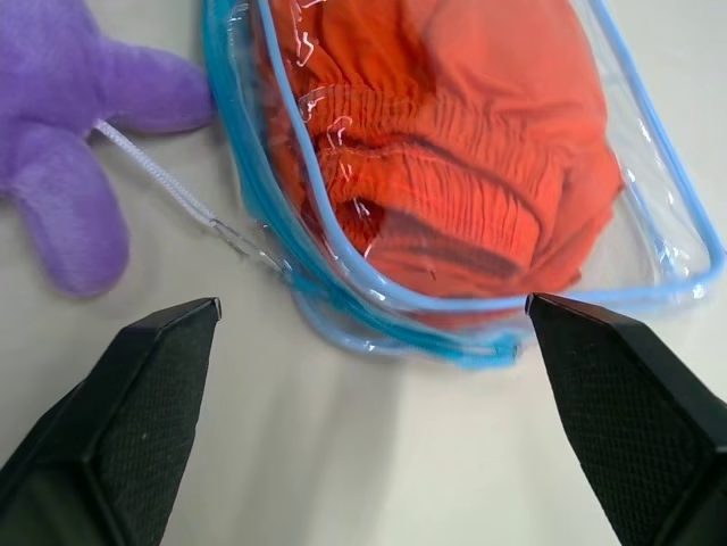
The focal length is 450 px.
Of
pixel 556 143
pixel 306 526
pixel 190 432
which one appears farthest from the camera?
pixel 556 143

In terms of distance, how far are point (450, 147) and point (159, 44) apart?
0.402ft

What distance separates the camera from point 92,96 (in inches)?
5.47

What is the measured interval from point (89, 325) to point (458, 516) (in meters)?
0.13

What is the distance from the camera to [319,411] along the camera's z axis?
0.463ft

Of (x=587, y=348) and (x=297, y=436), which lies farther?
(x=297, y=436)

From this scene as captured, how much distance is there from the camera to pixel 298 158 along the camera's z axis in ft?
0.44

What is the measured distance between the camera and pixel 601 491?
0.07 metres

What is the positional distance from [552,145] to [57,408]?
16.1 centimetres

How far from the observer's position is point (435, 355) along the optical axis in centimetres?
15.3

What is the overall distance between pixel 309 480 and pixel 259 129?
114 mm

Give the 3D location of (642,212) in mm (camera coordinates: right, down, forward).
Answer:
(145, -31, 224)

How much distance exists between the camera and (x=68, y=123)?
0.13 m

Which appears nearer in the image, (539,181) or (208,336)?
(208,336)

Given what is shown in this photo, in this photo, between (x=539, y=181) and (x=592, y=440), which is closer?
(x=592, y=440)

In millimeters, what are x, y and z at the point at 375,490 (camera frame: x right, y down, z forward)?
(6, 67, 137)

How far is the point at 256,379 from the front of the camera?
139mm

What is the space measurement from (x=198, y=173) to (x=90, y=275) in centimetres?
5.1

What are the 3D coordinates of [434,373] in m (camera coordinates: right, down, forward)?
(0.028, 0.035, 0.156)

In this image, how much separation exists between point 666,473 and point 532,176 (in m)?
0.11

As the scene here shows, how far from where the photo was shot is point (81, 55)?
132mm

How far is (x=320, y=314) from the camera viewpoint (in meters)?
0.15

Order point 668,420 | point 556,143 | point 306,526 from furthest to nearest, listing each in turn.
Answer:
point 556,143 → point 306,526 → point 668,420
